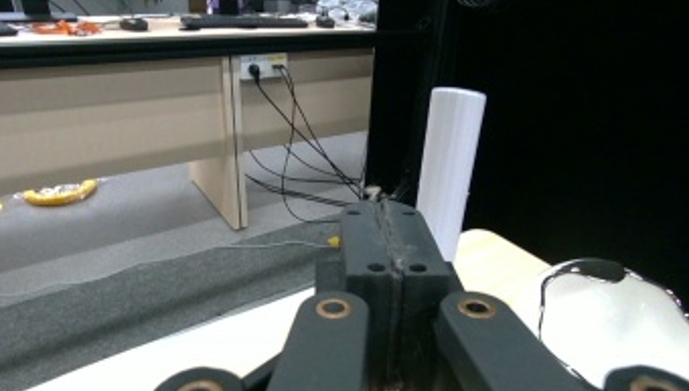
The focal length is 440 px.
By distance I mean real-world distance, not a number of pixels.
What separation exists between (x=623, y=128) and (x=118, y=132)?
1325 millimetres

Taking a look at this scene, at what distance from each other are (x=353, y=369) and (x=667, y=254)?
102.3 cm

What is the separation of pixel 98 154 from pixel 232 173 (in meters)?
0.453

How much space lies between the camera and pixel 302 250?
1658 millimetres

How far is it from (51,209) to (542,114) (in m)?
1.868

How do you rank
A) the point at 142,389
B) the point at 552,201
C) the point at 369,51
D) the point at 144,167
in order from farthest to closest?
the point at 369,51 → the point at 144,167 → the point at 552,201 → the point at 142,389

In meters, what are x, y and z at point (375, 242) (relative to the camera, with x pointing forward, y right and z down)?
(0.098, 0.007, 0.010)

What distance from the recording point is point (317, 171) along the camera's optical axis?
2.162 metres

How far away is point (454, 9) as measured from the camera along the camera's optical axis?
115.9 centimetres

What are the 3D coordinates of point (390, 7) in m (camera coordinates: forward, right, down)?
(1.212, 0.124, -0.514)

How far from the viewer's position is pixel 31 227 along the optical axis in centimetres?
168.3

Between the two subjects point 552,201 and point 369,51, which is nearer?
point 552,201

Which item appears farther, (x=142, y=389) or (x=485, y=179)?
(x=485, y=179)

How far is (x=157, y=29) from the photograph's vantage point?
1.287 meters

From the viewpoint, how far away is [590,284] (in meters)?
0.314

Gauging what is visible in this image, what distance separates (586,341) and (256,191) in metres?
1.796

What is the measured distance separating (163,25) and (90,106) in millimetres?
340

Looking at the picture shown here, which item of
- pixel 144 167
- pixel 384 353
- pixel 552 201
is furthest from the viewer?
pixel 144 167

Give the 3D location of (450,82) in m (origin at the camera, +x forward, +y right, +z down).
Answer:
(1.246, 0.299, -0.319)

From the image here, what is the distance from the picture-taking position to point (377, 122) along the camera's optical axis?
4.474 ft

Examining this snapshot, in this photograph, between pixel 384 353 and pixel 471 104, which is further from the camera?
pixel 471 104

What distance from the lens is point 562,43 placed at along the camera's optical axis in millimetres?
955

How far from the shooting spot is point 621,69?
34.17 inches
